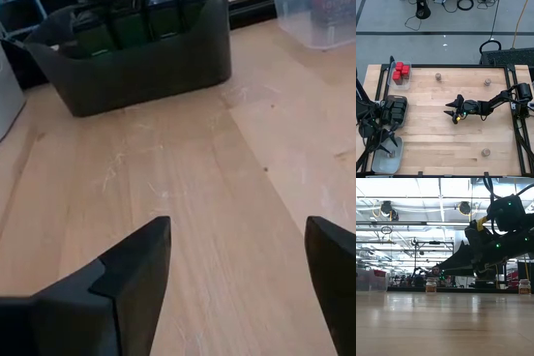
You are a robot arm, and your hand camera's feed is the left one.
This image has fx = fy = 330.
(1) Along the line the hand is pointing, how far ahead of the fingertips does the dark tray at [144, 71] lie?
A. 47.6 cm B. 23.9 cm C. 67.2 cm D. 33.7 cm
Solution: B
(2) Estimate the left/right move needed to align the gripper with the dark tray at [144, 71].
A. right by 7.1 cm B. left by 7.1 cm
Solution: B
